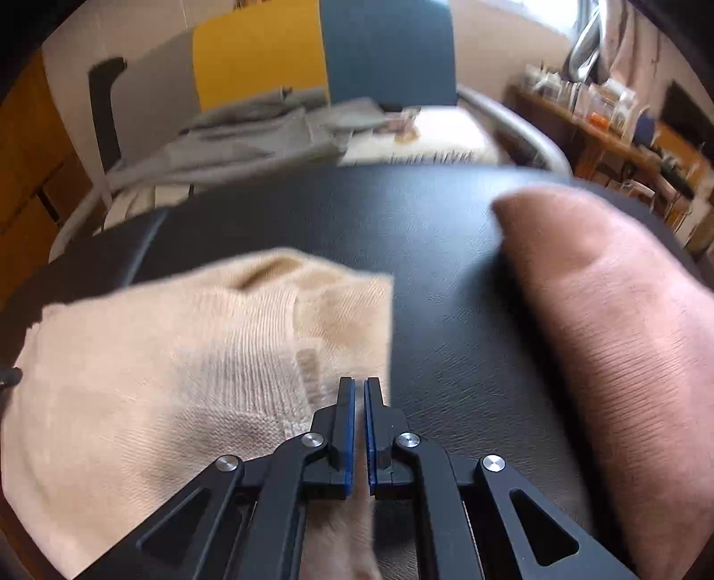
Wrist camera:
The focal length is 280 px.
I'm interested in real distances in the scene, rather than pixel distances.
distance between the point at (506, 315) and the point at (121, 347): 0.283 m
camera range to the point at (218, 325): 0.146 m
d(the point at (246, 436), the point at (148, 391)): 0.079 m
lens-to-point at (213, 408) distance: 0.116 m
the point at (444, 428) observed depth: 0.133 m
distant one of the point at (148, 391), the point at (121, 347): the point at (121, 347)
